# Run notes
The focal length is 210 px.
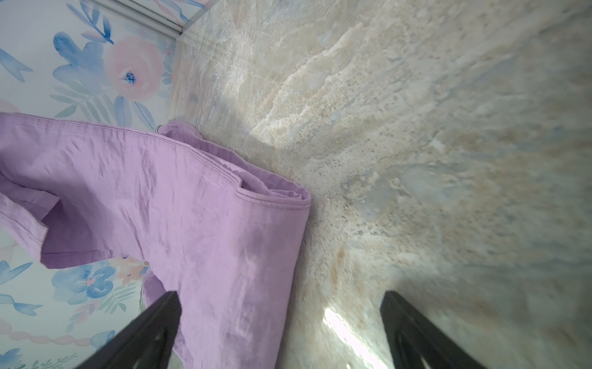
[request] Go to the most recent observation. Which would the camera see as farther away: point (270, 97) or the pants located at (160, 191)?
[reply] The pants located at (160, 191) is deeper.
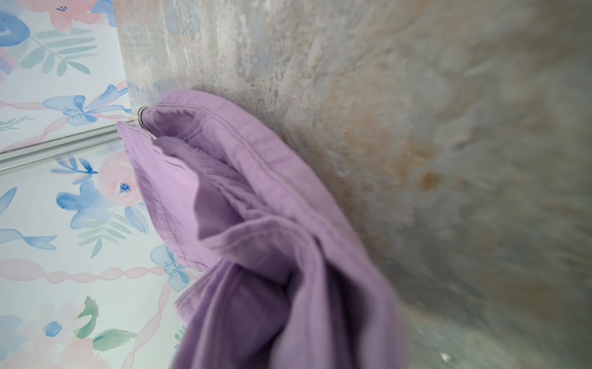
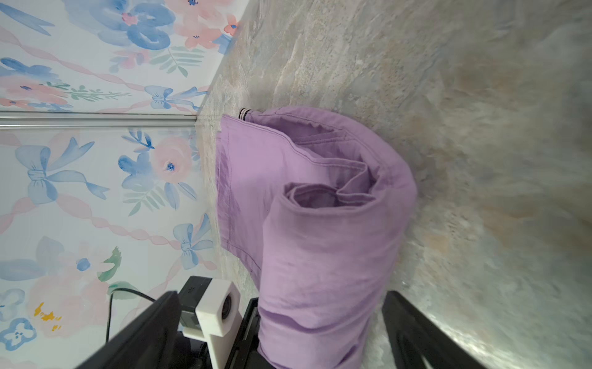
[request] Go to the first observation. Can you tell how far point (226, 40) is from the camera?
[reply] That's 0.274 metres.
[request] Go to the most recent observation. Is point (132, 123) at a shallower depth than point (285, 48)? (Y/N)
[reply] N.
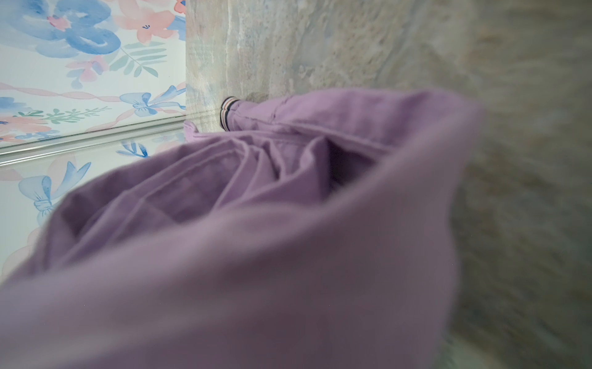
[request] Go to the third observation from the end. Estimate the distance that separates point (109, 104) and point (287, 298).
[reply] About 0.580 metres.
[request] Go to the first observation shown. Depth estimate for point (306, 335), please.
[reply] 0.134 metres, roughly.
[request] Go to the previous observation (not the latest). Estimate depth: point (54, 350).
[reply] 0.499 metres or so.
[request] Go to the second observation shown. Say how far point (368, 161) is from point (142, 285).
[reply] 0.701 metres
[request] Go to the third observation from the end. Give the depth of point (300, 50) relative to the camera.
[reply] Maybe 0.069 metres.
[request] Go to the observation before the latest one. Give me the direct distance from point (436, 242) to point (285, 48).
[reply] Straight line: 0.217 metres.
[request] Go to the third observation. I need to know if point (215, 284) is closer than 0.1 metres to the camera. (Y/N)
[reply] N.
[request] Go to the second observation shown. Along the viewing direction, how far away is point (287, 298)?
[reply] Its depth is about 0.081 metres.
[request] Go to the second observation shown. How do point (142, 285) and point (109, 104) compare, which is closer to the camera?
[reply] Point (109, 104) is closer.
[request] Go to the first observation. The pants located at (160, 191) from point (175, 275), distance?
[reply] Best guess: 0.096 metres.
